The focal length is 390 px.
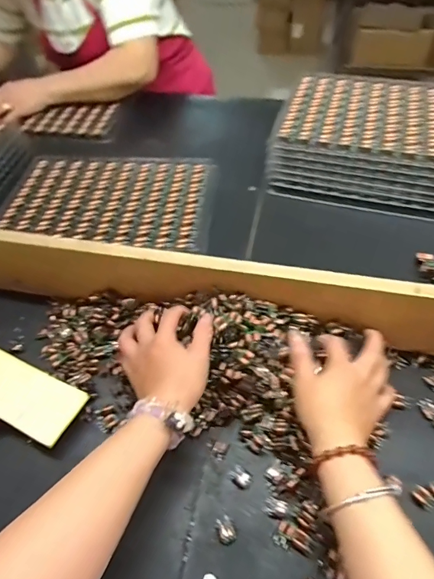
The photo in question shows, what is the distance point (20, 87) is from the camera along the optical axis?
2.832 ft

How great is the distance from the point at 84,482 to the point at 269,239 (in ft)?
2.408

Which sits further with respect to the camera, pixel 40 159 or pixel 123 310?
pixel 40 159

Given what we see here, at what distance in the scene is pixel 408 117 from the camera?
65.2 centimetres

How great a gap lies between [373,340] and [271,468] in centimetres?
17.1

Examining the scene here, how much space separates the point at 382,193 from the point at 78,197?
50.6 centimetres

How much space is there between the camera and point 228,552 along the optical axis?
347mm

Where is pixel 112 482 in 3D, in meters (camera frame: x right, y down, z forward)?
(-0.079, 0.146, 0.295)

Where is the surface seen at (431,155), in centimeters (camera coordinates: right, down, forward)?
(31.3, -19.4, 57.5)

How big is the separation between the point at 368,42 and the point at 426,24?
31.0 centimetres

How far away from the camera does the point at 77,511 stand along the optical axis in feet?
0.904

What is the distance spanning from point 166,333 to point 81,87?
0.740 m

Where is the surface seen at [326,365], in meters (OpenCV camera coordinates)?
(0.110, 0.077, 0.390)

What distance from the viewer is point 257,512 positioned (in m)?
0.366

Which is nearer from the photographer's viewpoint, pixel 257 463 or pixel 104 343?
pixel 257 463

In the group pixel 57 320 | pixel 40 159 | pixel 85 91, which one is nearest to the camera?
pixel 57 320

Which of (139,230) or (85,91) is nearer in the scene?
(139,230)

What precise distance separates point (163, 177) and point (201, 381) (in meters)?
0.430

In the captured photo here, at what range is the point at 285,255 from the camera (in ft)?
3.126

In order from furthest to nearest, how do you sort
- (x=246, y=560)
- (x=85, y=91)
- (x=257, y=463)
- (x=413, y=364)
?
(x=85, y=91) > (x=413, y=364) > (x=257, y=463) > (x=246, y=560)

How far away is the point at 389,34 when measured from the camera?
2261mm

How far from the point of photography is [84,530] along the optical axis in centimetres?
27.2

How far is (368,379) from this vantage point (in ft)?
1.285
